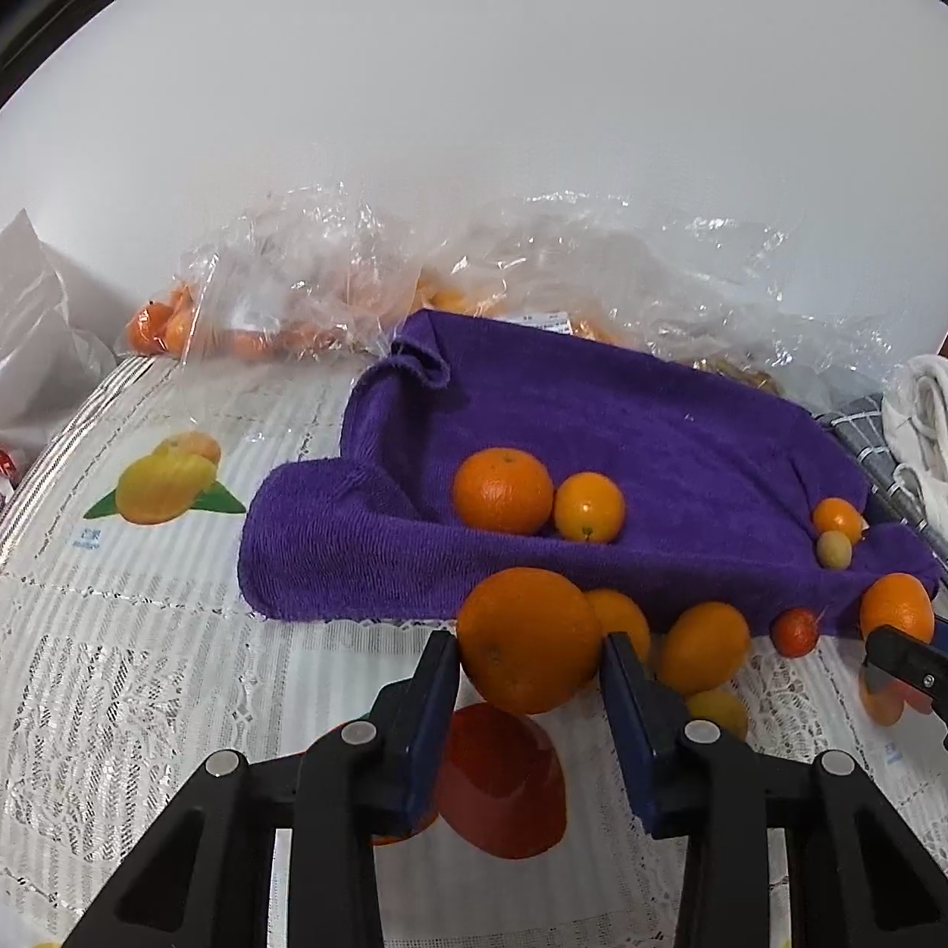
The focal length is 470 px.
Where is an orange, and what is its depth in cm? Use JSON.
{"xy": [529, 634], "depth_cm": 10.9}
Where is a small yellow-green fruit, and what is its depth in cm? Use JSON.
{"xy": [718, 706], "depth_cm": 14.0}
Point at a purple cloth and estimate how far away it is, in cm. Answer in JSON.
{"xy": [723, 470], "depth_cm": 28.7}
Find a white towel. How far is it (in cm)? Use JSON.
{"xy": [924, 425], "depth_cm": 35.0}
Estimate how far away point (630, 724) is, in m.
0.08
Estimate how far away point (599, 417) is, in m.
0.29
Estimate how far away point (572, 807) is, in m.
0.12
